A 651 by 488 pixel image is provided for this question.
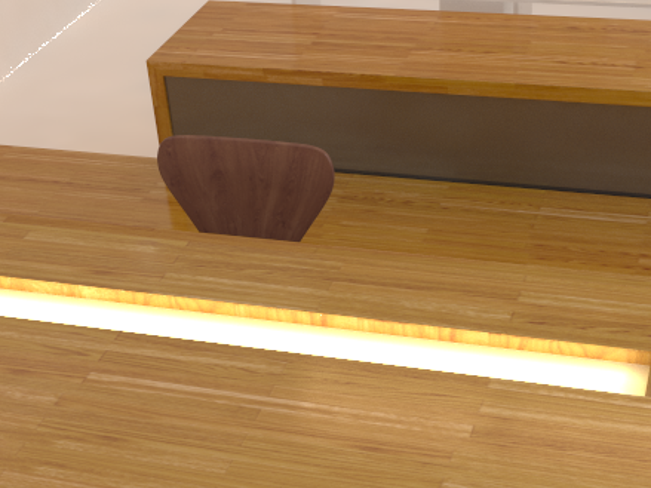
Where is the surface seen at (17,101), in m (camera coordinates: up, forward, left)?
(0.58, 5.41, 1.26)

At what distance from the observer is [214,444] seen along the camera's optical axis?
1.52 metres

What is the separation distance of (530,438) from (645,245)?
219 centimetres

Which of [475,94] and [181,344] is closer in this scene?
[181,344]

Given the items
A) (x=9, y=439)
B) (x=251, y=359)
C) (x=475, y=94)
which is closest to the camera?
(x=9, y=439)

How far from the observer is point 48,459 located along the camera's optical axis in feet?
4.97

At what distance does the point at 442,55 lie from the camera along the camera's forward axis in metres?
3.94

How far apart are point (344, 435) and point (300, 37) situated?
2.77m

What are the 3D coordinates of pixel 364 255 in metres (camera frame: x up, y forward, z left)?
(-0.02, 2.46, -0.07)

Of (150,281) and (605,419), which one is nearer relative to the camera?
(605,419)

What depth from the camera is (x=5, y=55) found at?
18.4 ft

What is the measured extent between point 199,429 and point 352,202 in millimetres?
2390

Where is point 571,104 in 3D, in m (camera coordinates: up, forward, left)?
(0.39, 3.73, -0.70)

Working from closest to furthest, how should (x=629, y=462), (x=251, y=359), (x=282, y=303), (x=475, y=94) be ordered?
(x=629, y=462), (x=251, y=359), (x=282, y=303), (x=475, y=94)

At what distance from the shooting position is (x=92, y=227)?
8.63ft

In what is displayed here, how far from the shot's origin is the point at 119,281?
1845mm

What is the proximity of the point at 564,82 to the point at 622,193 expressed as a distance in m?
0.38

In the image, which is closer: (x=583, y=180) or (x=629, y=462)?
(x=629, y=462)

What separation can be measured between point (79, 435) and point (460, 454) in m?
0.45

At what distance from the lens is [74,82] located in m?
5.54

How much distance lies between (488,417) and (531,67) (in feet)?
7.99

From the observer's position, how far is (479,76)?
3.79 metres

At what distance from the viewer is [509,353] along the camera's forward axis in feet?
5.47
